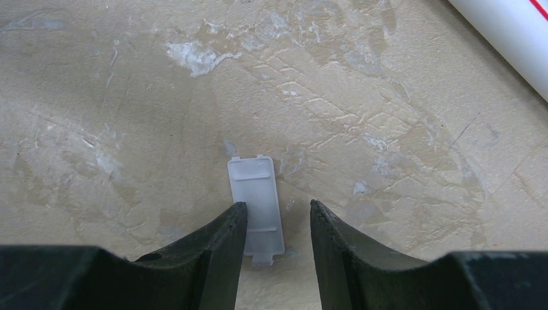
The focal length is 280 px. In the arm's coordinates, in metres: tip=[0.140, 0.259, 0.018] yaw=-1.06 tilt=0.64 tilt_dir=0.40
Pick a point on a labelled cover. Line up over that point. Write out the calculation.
Labelled cover: at (252, 175)
Spot straight below the gripper: (274, 204)
Gap right in the image ≈ -0.011 m
Gap up in the image ≈ 0.017 m
Image right, in the arm's axes = (cos(yaw), sin(yaw)) = (cos(-1.06), sin(-1.06)) = (0.489, -0.872)
Image up, in the arm's axes = (-sin(yaw), cos(yaw)) = (0.872, 0.489)
Move = gap right × image right + gap up × image up = -0.011 × (0.489, -0.872) + 0.017 × (0.872, 0.489) = (0.009, 0.018) m
Goal = tip + move = (0.140, 0.259) + (0.009, 0.018) = (0.149, 0.277) m
Distance to move = √(0.009² + 0.018²) = 0.02012 m
Lined up before the move (within 0.02 m)? 0.02012 ≥ 0.02, so no
